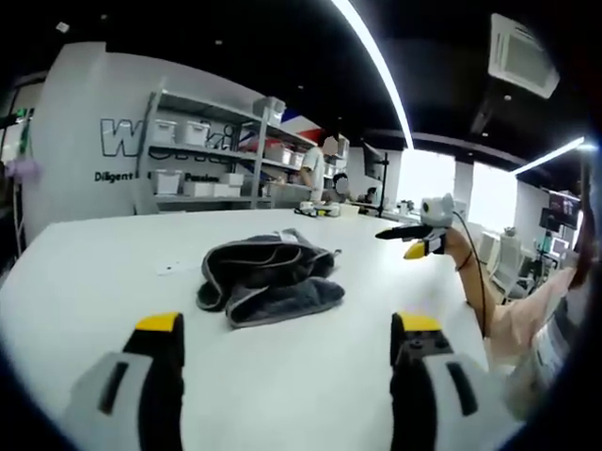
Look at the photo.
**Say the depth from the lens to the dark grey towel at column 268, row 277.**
309 mm

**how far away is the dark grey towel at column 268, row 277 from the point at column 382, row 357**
212 mm

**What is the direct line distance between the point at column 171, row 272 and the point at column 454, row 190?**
6342 mm

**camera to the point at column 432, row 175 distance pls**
4622 mm

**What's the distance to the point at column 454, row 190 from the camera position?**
4242 mm

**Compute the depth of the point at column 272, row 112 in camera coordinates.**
2579 mm

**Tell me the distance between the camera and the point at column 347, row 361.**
196 mm

